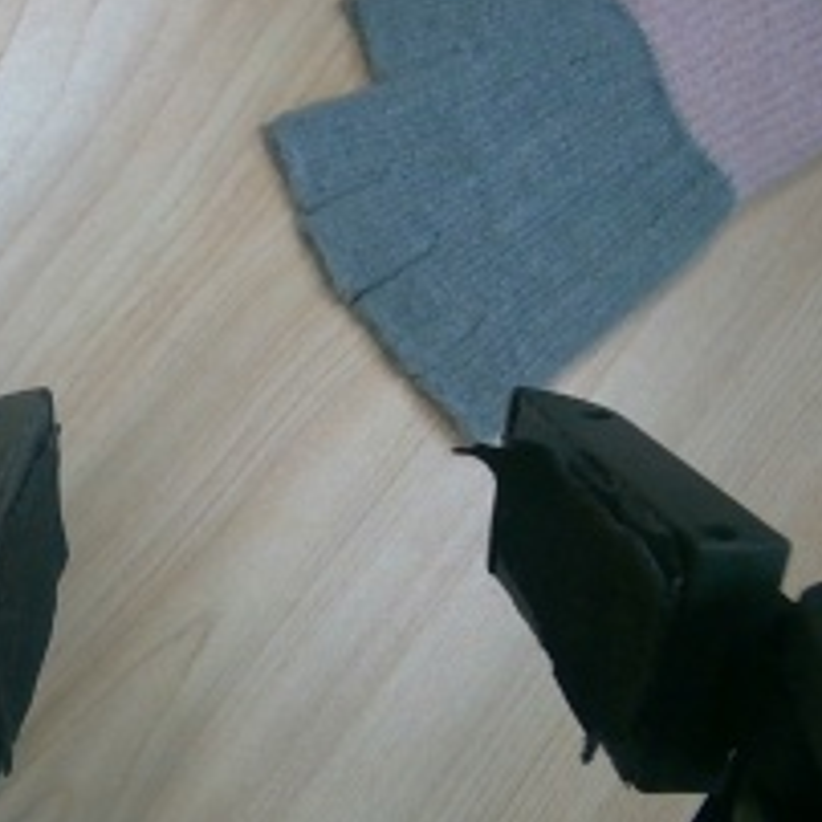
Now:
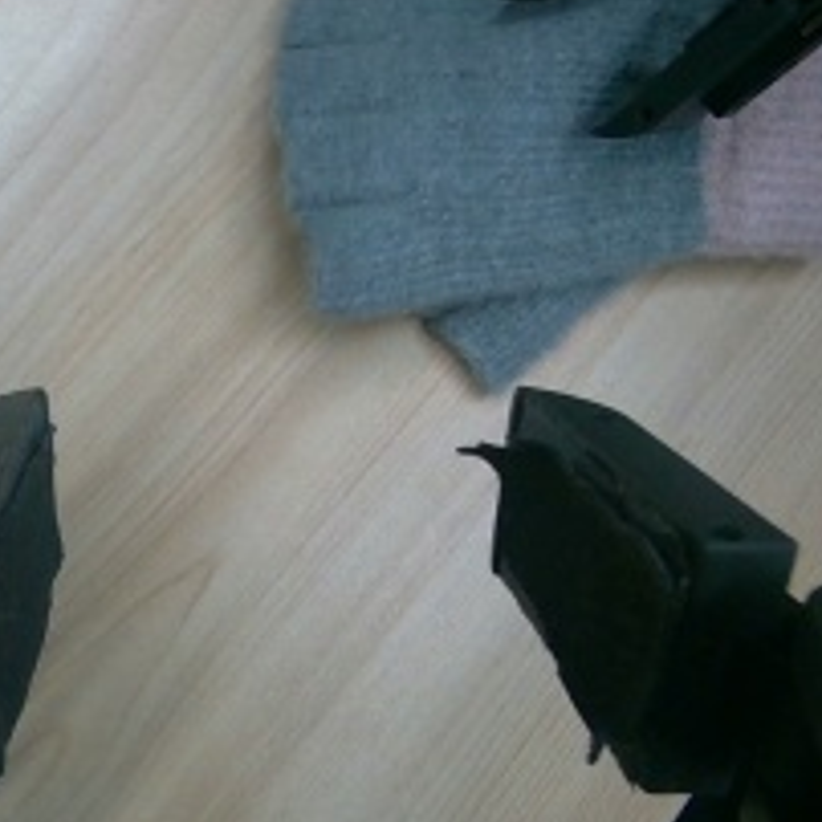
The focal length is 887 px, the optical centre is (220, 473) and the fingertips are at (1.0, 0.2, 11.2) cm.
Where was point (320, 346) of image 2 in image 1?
[310, 406]
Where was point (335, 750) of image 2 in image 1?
[333, 801]
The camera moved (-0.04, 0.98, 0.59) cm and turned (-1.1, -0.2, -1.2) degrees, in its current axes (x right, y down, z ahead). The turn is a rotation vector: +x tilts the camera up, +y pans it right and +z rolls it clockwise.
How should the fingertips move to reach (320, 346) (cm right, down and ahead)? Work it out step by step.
Same point in image 1: (310, 406)
Lens distortion: small
Without the rotation = (310, 406) rotated by (1.1, 0.2, 1.2) degrees = (315, 391)
Parallax in y = 391 - 346 = 45 px
Pixels from centre = 391 - 473 = -82 px
Depth = (focal length × move down - pixels from centre × move ahead) / parallax = (887 × 0.98 - (-82) × 0.59) / 45 = (869.26 - (-48.38)) / 45 = 917.64 / 45 = 20.4 cm
Right of the camera = (x - centre x) × depth / focal length = (320 - 220) × 20.4 / 887 = 2.3 cm
Down from the camera = (y - centre y) × depth / focal length = (346 - 473) × 20.4 / 887 = -2.9 cm
From the fingertips = (right, down, depth) - fingertips = (2.3, -2.9, 20.4) - (1.0, 0.2, 11.2) = (1.3, -3.1, 9.2) cm
Between the fingers? no
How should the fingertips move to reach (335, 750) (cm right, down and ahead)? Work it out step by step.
Same point in image 1: (333, 801)
Lens distortion: small
Without the rotation = (333, 801) rotated by (1.1, 0.2, 1.2) degrees = (329, 784)
Parallax in y = 784 - 750 = 34 px
Pixels from centre = 784 - 473 = 311 px
Depth = (focal length × move down - pixels from centre × move ahead) / parallax = (887 × 0.98 - 311 × 0.59) / 34 = (869.26 - 183.49) / 34 = 685.77 / 34 = 20.2 cm
Right of the camera = (x - centre x) × depth / focal length = (335 - 220) × 20.2 / 887 = 2.6 cm
Down from the camera = (y - centre y) × depth / focal length = (750 - 473) × 20.2 / 887 = 6.3 cm
From the fingertips = (right, down, depth) - fingertips = (2.6, 6.3, 20.2) - (1.0, 0.2, 11.2) = (1.6, 6.1, 9.0) cm
Between the fingers? no
